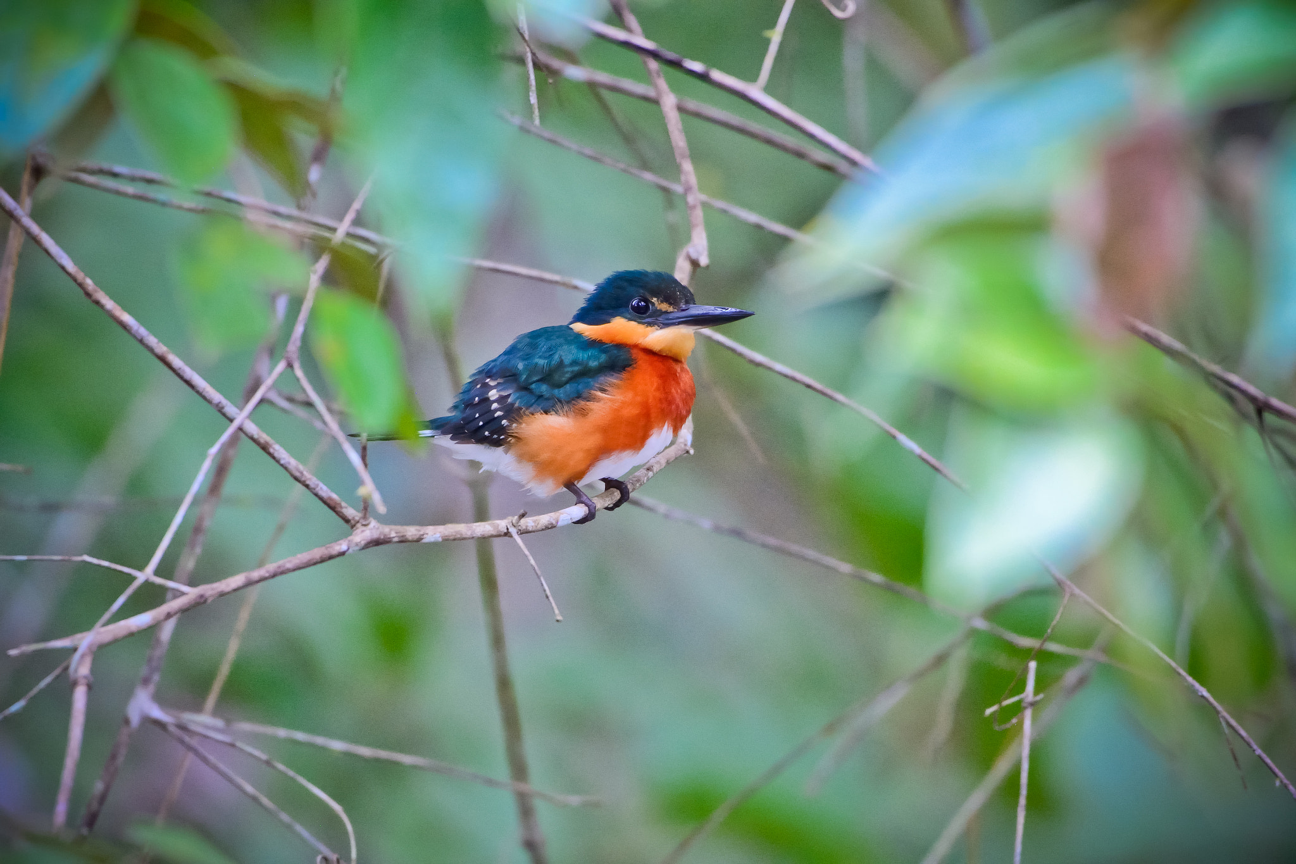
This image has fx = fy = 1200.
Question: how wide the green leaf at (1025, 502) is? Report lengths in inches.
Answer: About 1.8 in

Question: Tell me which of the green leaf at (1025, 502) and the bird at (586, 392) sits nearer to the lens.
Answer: The green leaf

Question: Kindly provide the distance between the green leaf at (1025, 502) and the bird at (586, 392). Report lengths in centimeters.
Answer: About 18.2 cm

